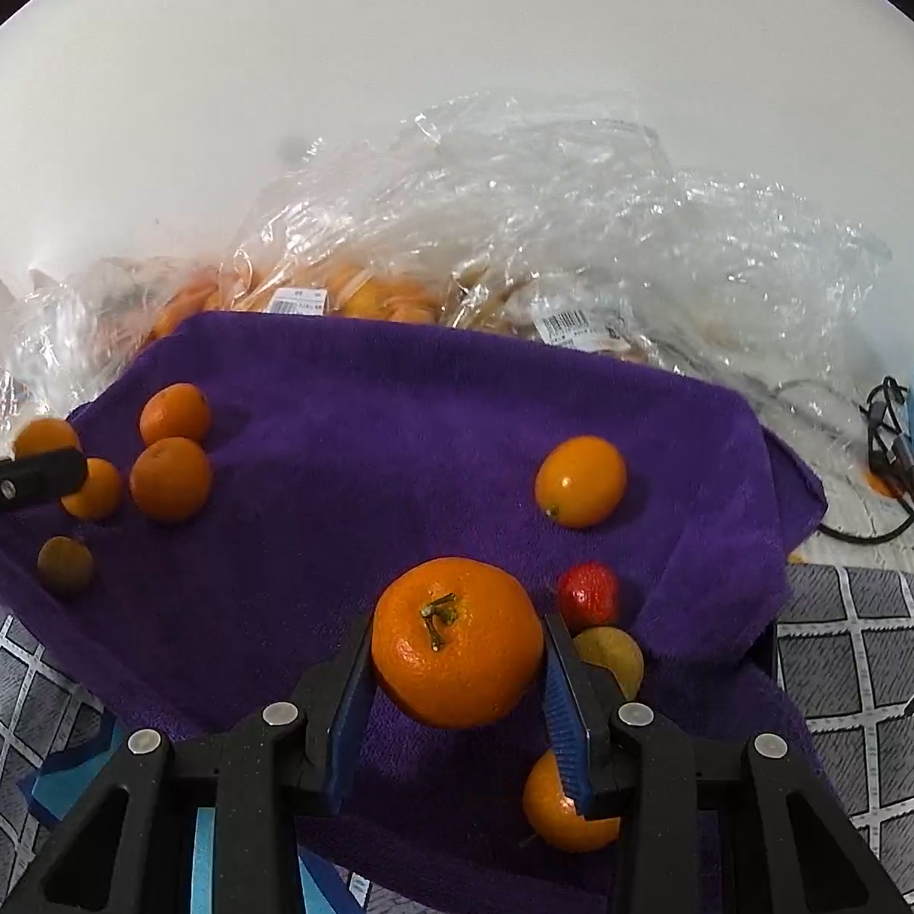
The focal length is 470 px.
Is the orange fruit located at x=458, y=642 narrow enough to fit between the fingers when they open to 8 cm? yes
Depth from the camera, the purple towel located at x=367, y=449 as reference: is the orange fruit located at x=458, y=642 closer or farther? closer
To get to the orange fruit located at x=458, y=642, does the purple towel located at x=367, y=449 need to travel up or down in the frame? down
